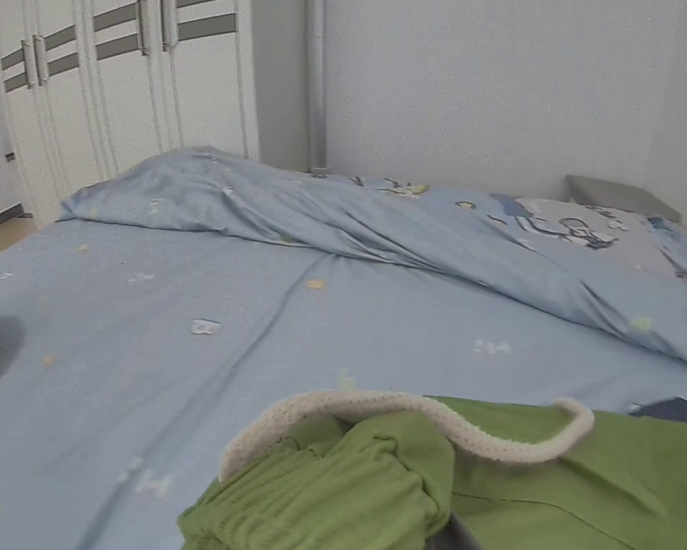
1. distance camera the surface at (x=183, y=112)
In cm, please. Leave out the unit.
125.7
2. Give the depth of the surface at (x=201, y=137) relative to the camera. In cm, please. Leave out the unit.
128.5
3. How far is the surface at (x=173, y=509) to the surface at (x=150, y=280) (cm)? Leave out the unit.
45.9
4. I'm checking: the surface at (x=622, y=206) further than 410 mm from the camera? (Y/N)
Y
